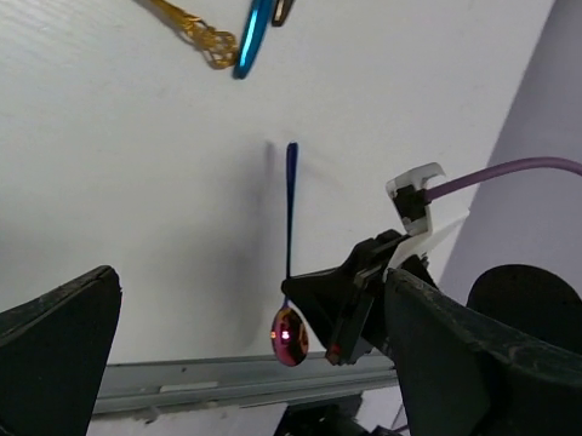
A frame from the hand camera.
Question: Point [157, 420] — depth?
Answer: The distance from the camera to point [157, 420] is 409 mm.

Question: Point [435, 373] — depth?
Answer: The distance from the camera to point [435, 373] is 104 mm.

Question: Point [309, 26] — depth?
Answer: The distance from the camera to point [309, 26] is 397 mm.

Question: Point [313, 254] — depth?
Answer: The distance from the camera to point [313, 254] is 513 mm.

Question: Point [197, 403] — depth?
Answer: The distance from the camera to point [197, 403] is 451 mm.

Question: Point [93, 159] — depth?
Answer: The distance from the camera to point [93, 159] is 292 mm.

